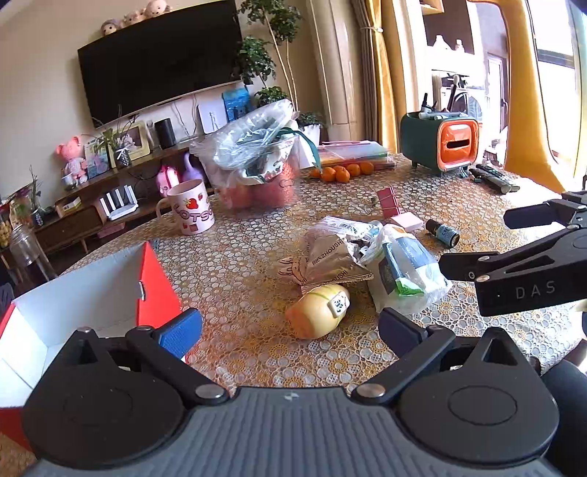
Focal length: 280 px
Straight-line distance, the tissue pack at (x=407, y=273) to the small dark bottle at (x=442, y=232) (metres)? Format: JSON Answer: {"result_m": 0.154}
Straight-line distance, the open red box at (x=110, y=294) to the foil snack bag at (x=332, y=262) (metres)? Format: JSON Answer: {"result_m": 0.303}
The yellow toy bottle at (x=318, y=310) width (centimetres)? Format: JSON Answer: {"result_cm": 4.8}
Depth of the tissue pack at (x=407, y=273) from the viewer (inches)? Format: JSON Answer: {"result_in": 10.9}
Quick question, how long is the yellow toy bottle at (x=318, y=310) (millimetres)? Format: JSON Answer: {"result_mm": 69}
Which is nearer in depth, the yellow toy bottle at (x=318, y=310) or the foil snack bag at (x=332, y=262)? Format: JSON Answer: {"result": "yellow toy bottle"}
